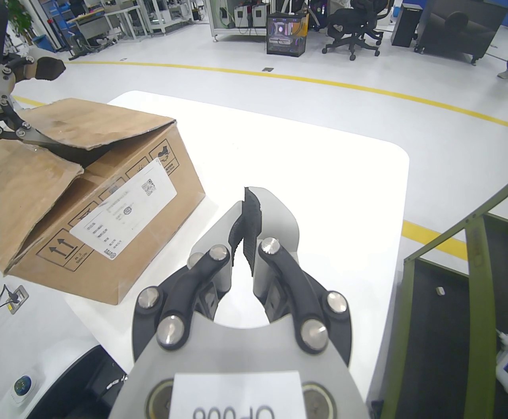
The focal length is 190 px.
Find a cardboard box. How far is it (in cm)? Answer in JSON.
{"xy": [52, 201], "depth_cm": 17.3}
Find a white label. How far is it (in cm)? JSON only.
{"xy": [113, 224], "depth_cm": 23.4}
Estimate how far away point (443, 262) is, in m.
0.795
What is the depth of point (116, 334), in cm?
26.4
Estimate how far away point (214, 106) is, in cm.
59.8
